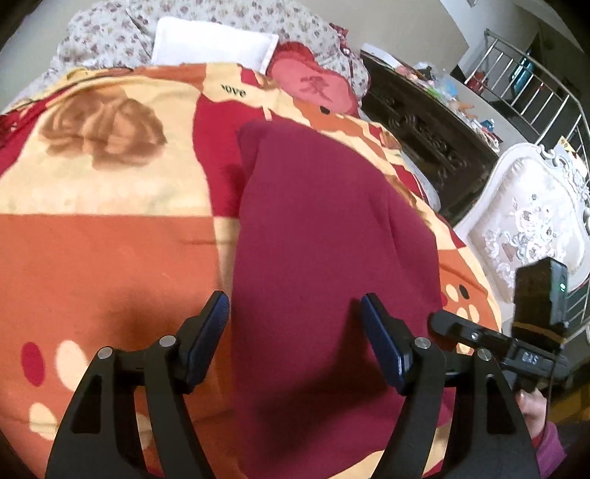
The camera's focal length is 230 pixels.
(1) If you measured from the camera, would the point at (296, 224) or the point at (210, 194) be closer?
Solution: the point at (296, 224)
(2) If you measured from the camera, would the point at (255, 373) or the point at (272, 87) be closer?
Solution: the point at (255, 373)
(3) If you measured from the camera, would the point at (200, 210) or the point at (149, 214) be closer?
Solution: the point at (149, 214)
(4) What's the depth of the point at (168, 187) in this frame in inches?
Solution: 6.6 in
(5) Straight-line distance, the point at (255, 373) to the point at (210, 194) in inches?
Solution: 5.6 in
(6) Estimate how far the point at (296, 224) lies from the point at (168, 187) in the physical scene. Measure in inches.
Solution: 4.4 in
